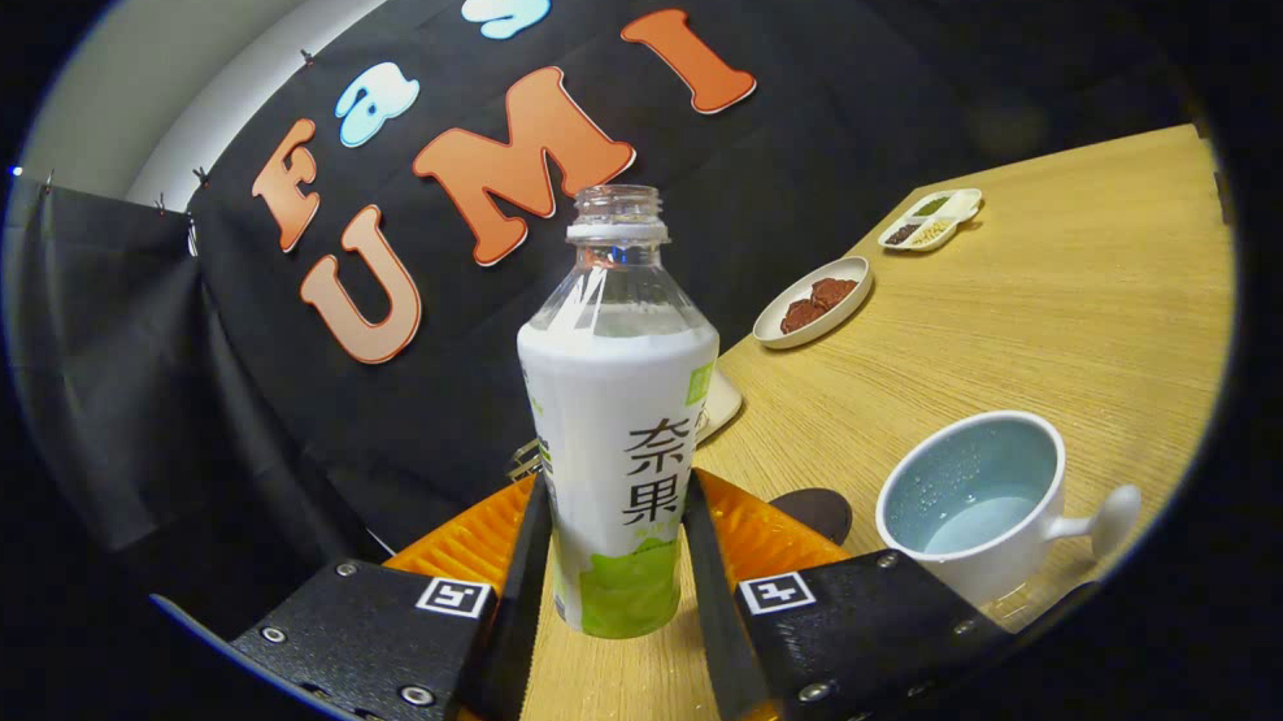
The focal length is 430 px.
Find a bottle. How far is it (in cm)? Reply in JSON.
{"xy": [621, 339], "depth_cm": 9.6}
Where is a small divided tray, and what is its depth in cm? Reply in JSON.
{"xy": [944, 209], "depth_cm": 47.0}
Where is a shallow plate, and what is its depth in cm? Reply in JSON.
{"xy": [846, 268], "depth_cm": 54.4}
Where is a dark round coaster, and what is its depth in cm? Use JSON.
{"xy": [817, 505], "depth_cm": 20.4}
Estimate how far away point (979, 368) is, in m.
0.239
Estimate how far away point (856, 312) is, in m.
0.453
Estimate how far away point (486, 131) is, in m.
0.717
